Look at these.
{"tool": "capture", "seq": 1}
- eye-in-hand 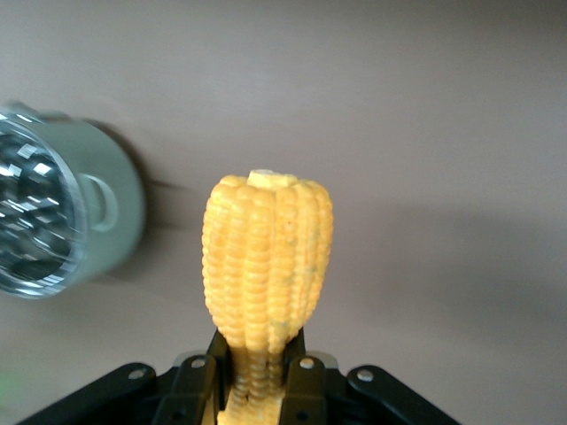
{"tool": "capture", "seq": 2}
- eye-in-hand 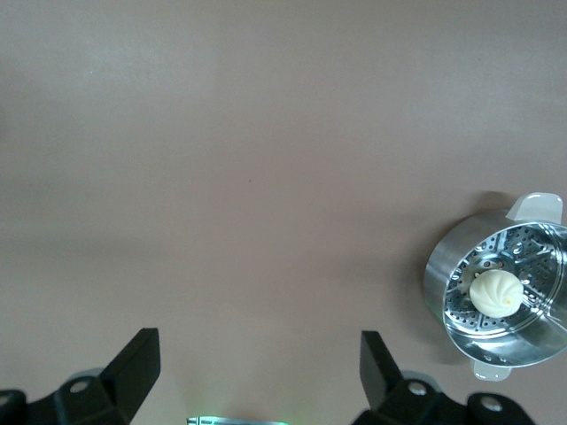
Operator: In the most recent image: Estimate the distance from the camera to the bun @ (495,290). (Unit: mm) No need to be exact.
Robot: 541 mm
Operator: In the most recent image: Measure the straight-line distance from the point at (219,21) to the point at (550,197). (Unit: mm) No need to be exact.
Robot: 531 mm
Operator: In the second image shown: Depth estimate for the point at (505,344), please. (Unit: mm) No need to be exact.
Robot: 588 mm
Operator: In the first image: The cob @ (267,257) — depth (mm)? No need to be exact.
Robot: 114 mm
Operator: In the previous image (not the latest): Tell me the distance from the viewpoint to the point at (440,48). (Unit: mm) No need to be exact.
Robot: 404 mm
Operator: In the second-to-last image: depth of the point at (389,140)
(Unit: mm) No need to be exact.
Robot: 439 mm
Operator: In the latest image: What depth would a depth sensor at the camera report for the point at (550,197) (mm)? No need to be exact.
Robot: 484 mm
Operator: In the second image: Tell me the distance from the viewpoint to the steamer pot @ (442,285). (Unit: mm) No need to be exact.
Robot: 510 mm
